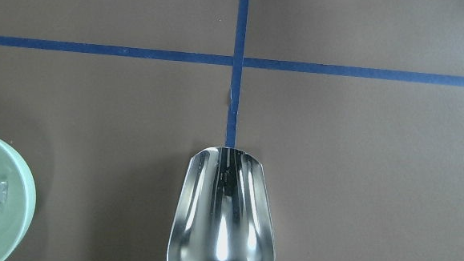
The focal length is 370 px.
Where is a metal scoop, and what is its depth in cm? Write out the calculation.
Location: (220, 254)
Edge pixels: (172, 224), (271, 224)
Apparent size = 271 - 172 = 99 px
Actual size ~ 9.5 cm
Depth = focal length * actual size / apparent size = 370 * 9.5 / 99 = 35.5 cm
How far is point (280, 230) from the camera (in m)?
0.377
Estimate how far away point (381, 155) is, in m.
0.376
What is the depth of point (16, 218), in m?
0.377
